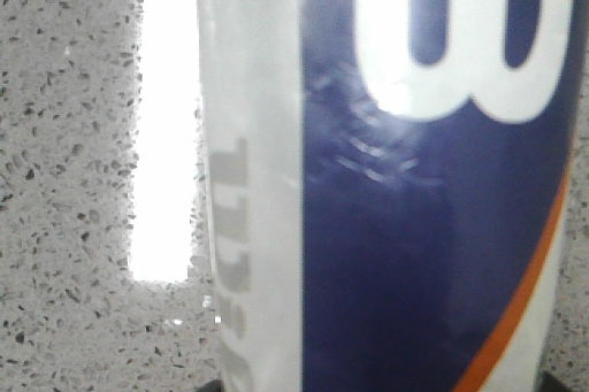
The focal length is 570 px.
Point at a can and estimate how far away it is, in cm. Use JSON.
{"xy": [379, 276], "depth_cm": 7.4}
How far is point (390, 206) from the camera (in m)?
0.072
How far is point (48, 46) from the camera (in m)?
0.151
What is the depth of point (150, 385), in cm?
16.3
